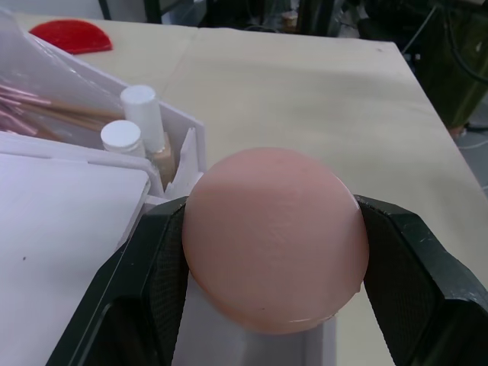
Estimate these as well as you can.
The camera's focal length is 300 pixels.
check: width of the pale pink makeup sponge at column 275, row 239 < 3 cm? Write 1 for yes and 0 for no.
0

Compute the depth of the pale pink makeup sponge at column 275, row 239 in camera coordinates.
8.3 cm

